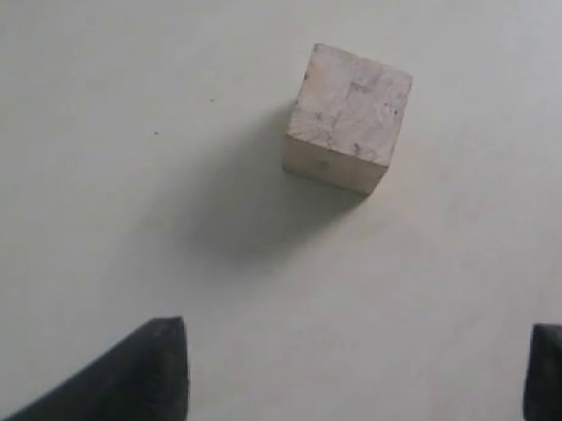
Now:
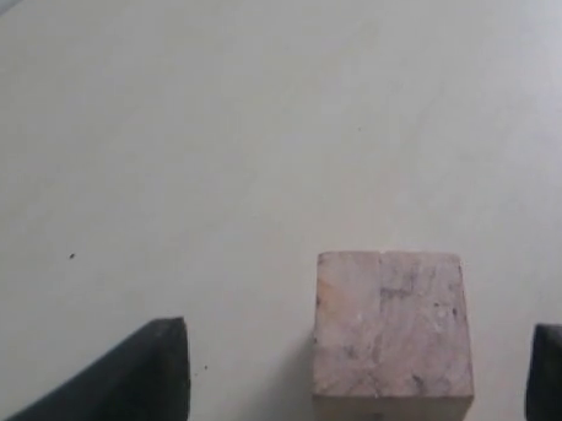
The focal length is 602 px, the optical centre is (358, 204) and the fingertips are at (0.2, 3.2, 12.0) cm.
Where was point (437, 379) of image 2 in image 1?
[369, 150]
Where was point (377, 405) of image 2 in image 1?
[326, 155]
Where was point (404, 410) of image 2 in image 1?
[342, 164]
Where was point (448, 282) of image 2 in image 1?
[398, 92]
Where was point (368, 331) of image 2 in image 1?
[334, 106]
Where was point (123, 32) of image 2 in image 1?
out of view
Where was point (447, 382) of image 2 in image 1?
[375, 154]
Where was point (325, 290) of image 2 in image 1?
[313, 70]
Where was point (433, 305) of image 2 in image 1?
[383, 103]
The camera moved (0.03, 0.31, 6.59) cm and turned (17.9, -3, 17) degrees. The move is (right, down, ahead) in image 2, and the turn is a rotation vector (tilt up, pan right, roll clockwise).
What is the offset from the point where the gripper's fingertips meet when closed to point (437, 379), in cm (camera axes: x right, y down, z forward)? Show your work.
In image 1: (369, 150)
Lens distortion: small
Without the rotation = (369, 150) rotated by (-17.9, 3, -17) degrees = (413, 332)
Disparity in y = 332 - 379 = -47 px
Pixels from centre = 332 - 204 = 128 px
Depth = (focal length * move down - pixels from centre * move ahead) / disparity = (602 * 0.31 - 128 * 6.59) / (-47) = (186.62 - 843.52) / (-47) = -656.9 / (-47) = 14.0 cm
Right of the camera = (x - centre x) * depth / focal length = (437 - 358) * 14.0 / 602 = 1.8 cm
Down from the camera = (y - centre y) * depth / focal length = (379 - 204) * 14.0 / 602 = 4.1 cm
Offset = (right, down, depth) - fingertips = (1.8, 4.1, 14.0) - (0.2, 3.2, 12.0) = (1.6, 0.9, 2.0) cm
Between the fingers? no
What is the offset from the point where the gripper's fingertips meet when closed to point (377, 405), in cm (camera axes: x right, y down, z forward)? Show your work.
In image 1: (326, 155)
Lens distortion: small
Without the rotation = (326, 155) rotated by (-17.9, 3, -17) degrees = (372, 350)
Disparity in y = 350 - 405 = -55 px
Pixels from centre = 350 - 204 = 146 px
Depth = (focal length * move down - pixels from centre * move ahead) / disparity = (602 * 0.31 - 146 * 6.59) / (-55) = (186.62 - 962.14) / (-55) = -775.52 / (-55) = 14.1 cm
Right of the camera = (x - centre x) * depth / focal length = (377 - 358) * 14.1 / 602 = 0.4 cm
Down from the camera = (y - centre y) * depth / focal length = (405 - 204) * 14.1 / 602 = 4.7 cm
Offset = (right, down, depth) - fingertips = (0.4, 4.7, 14.1) - (0.2, 3.2, 12.0) = (0.2, 1.5, 2.1) cm
Between the fingers? no
